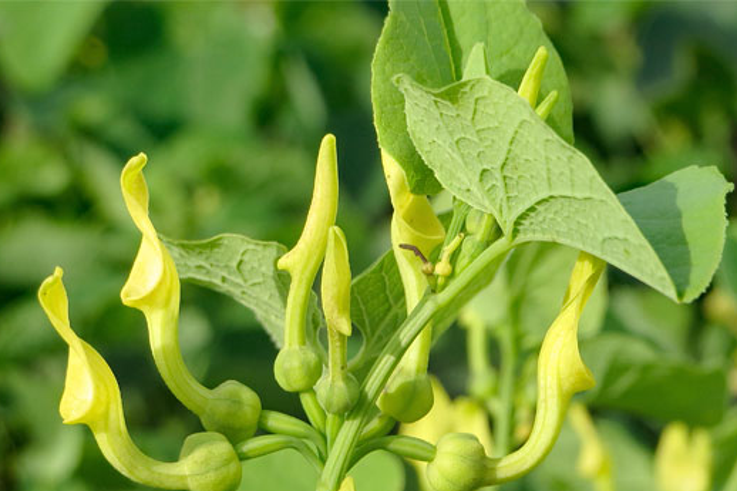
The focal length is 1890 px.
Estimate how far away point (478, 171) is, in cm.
17.2
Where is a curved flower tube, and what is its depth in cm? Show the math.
Pixel: (165, 320)
Edges: (120, 175), (231, 440)
Size in pixels = √((231 − 120)² + (440 − 175)²) = 287 px
Real size ≈ 2.7 cm
Depth = focal length × real size ÷ size in pixels = 1890 × 2.7 ÷ 287 = 17.8 cm
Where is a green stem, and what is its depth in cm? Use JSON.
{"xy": [347, 447], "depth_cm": 17.8}
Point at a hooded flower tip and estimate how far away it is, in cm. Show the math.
Pixel: (80, 362)
Edges: (50, 275), (97, 420)
Size in pixels = √((97 − 50)² + (420 − 275)²) = 152 px
Real size ≈ 1.4 cm
Depth = focal length × real size ÷ size in pixels = 1890 × 1.4 ÷ 152 = 17.4 cm
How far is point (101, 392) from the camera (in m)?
0.173
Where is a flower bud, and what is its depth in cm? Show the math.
Pixel: (414, 282)
Edges: (389, 154), (409, 421)
Size in pixels = √((409 − 389)² + (421 − 154)²) = 268 px
Real size ≈ 2.6 cm
Depth = focal length × real size ÷ size in pixels = 1890 × 2.6 ÷ 268 = 18.3 cm
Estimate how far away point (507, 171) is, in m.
0.170
